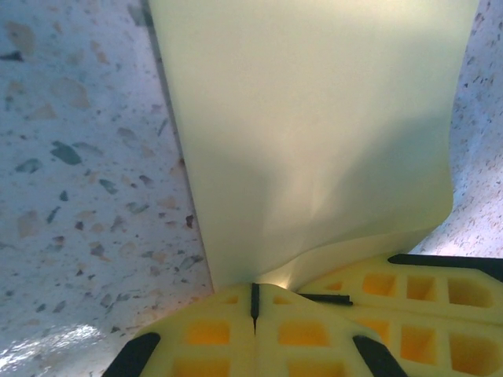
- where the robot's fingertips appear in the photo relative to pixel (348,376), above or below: Above.
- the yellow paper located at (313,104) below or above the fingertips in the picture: Above.
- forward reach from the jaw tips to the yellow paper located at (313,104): 0.4 in.
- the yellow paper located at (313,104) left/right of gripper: Right.
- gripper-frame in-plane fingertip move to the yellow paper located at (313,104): Right: 0.5 in, then up: 2.2 in.
